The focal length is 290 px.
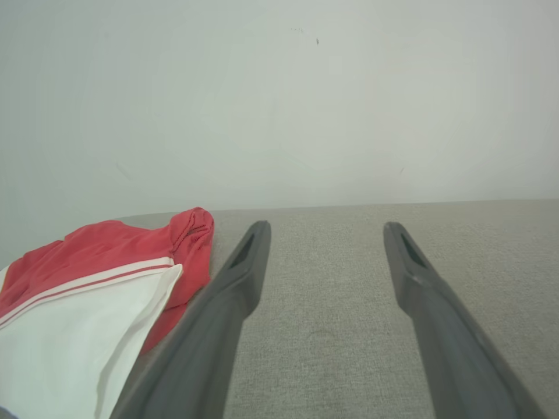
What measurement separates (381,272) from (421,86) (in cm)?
41.1

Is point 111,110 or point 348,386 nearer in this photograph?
point 348,386

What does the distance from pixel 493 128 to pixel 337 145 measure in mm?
330

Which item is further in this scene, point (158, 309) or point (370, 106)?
point (370, 106)

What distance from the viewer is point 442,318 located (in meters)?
0.062

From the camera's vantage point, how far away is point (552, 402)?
0.156 metres

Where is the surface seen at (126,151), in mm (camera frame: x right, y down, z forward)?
(-297, -114, 587)

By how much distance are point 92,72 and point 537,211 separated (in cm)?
75.7

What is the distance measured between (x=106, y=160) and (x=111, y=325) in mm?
472

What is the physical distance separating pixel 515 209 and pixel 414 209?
146 millimetres

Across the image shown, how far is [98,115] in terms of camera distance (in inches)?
21.97

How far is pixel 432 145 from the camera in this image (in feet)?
1.806

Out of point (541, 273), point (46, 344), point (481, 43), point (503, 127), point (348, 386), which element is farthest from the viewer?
point (503, 127)

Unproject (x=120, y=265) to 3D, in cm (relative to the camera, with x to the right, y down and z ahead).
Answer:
(-13.7, 4.9, 26.3)

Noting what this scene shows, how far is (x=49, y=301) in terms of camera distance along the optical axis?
9.05 inches

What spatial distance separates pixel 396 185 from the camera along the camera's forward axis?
23.40 inches

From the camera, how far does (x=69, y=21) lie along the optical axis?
0.489 meters

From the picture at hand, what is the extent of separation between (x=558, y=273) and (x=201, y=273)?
34.9 cm

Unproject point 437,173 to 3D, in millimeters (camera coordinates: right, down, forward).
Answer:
(342, -78, 578)

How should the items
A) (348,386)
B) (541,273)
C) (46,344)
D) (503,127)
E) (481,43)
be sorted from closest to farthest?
1. (348,386)
2. (46,344)
3. (541,273)
4. (481,43)
5. (503,127)

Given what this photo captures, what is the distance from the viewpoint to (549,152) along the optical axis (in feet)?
1.782

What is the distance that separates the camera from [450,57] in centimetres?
47.6

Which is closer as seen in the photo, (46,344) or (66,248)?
(46,344)
